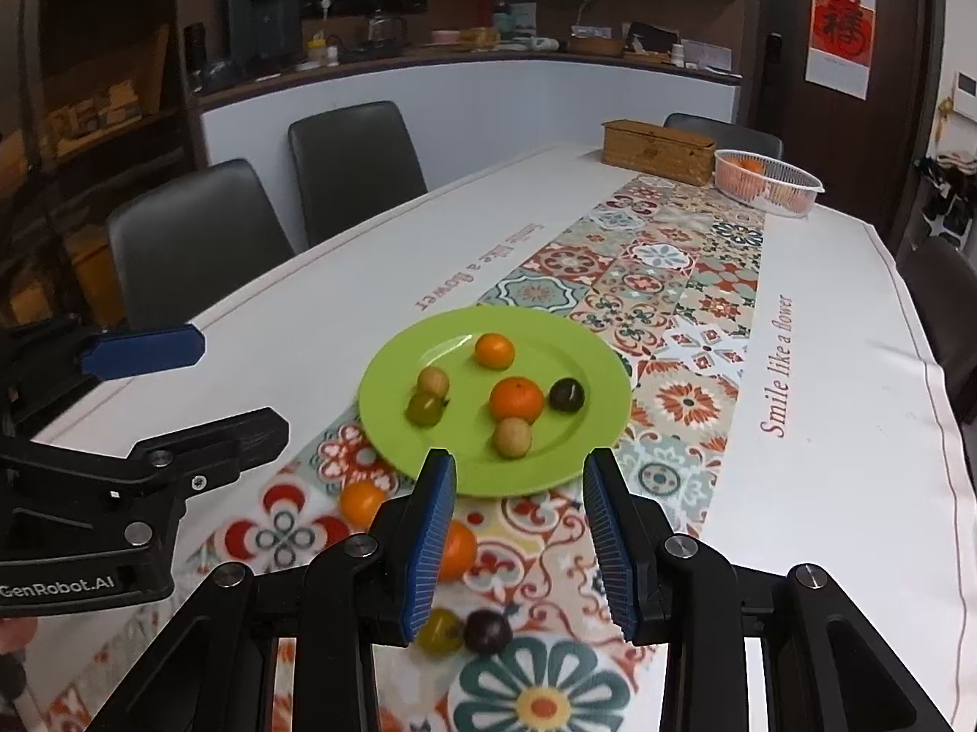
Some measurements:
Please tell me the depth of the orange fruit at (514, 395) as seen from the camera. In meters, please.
Estimated at 0.332 m.

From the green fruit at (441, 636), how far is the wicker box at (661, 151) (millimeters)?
982 mm

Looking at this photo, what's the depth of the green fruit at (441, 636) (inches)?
Close to 7.8 in.

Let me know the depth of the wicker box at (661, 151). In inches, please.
Its depth is about 35.9 in.

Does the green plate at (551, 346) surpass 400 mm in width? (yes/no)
no

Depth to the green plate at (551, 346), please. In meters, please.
The green plate at (551, 346) sits about 0.415 m away.

